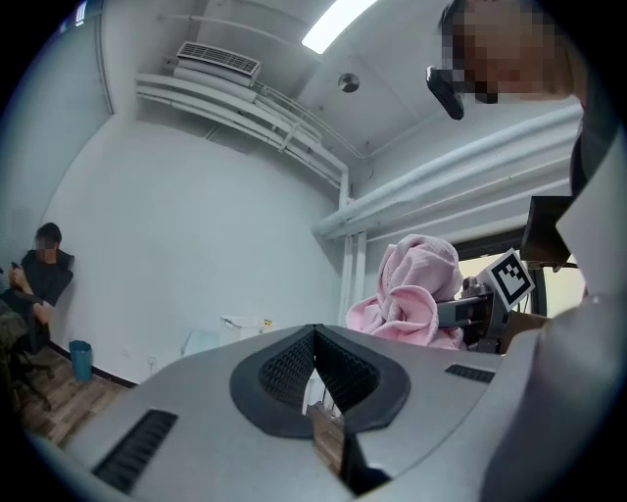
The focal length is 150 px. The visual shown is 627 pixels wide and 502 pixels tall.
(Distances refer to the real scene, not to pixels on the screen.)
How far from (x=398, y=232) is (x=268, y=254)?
137.0cm

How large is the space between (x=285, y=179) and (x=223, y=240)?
107.1 cm

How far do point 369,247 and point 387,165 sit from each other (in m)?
1.07

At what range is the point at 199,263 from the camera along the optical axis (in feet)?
3.53

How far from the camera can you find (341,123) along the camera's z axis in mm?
1592

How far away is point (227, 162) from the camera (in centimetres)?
135.2

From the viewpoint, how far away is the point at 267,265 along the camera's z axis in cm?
143.5

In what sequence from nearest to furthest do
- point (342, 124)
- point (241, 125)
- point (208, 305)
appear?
point (208, 305)
point (241, 125)
point (342, 124)

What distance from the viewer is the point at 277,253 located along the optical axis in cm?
152.2

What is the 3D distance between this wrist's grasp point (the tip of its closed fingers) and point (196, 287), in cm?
137.1

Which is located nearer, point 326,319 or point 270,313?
point 270,313

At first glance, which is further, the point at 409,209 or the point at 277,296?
the point at 277,296

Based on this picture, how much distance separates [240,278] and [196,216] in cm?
70.8

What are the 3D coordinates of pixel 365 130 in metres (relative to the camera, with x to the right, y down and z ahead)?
(0.711, -1.664, 1.641)

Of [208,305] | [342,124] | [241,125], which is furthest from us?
[342,124]

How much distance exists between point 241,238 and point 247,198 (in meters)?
0.45

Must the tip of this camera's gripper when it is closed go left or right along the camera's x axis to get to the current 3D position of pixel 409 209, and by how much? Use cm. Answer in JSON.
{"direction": "right", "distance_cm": 78.5}

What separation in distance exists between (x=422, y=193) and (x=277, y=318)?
1.69 meters

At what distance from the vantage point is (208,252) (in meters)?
1.13

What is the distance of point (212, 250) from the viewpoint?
45.50 inches

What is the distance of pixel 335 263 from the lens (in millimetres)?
1965

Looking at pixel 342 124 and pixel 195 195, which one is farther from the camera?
pixel 342 124

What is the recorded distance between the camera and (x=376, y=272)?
1.50 meters

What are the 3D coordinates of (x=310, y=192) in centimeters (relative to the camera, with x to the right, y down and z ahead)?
(-5.7, -81.2, 194.8)

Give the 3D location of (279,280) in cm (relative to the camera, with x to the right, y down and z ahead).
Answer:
(-35.2, 29.9, 147.3)

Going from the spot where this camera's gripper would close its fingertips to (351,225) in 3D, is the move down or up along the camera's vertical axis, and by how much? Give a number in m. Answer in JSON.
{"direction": "up", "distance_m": 0.330}

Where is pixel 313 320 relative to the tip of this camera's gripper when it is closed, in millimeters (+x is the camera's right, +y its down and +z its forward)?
(-10, 734, 1499)
